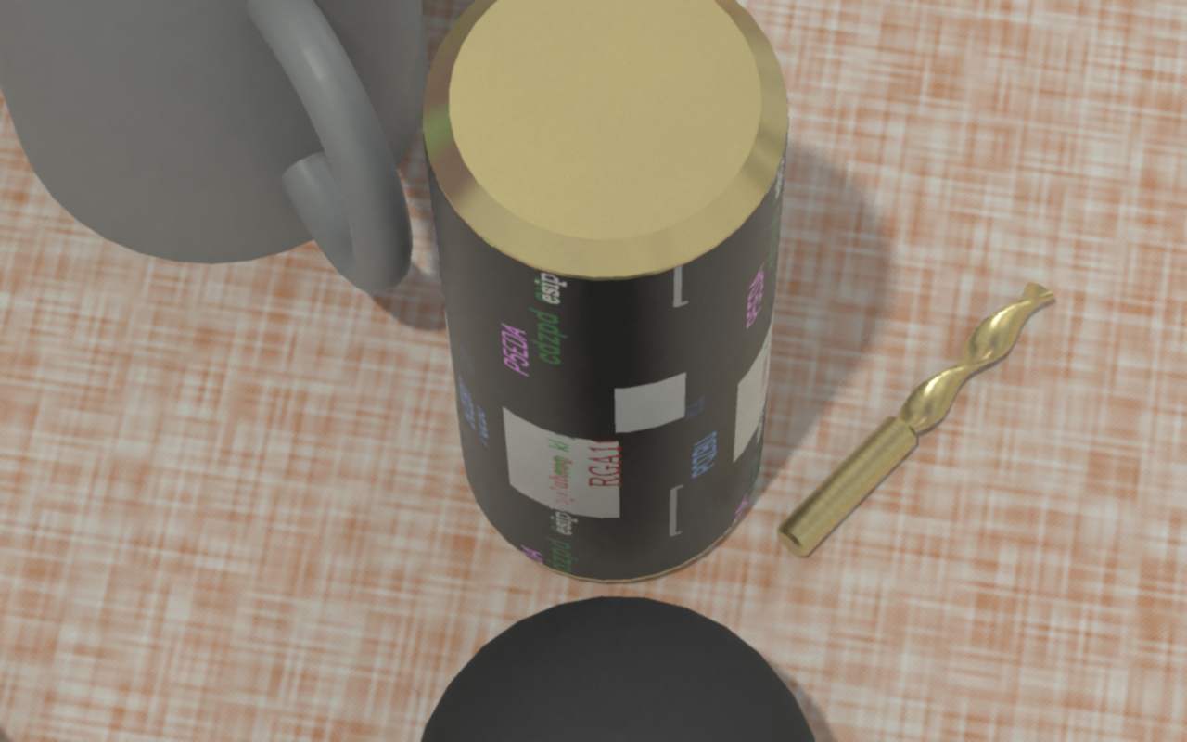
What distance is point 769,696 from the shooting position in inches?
22.18

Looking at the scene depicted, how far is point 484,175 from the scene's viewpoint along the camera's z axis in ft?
1.673

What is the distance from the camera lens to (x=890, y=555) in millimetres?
629

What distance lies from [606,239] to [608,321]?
20 millimetres

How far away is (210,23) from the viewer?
0.573 meters

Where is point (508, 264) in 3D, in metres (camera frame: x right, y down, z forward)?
(-0.012, -0.015, 0.513)

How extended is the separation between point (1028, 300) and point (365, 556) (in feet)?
0.416

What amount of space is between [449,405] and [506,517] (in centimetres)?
3.5

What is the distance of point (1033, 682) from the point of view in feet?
2.033

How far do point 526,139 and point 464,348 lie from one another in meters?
0.059

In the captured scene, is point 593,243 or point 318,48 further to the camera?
point 318,48

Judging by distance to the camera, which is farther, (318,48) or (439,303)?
(439,303)

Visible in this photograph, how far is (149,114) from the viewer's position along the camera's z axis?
600mm

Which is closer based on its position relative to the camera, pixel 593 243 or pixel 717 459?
pixel 593 243

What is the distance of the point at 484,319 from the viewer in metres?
0.539

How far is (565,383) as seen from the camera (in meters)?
0.545

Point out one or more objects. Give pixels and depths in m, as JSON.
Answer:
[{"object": "mug", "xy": [224, 123], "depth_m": 0.604}, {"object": "can", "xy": [608, 269], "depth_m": 0.507}]

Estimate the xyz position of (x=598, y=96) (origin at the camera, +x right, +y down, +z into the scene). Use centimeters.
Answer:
(0.1, -3.9, 51.5)
